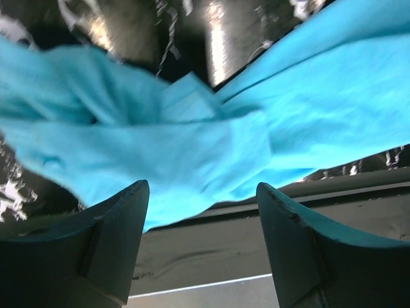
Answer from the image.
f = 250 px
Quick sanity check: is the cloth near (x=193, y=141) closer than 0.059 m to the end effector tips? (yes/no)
yes

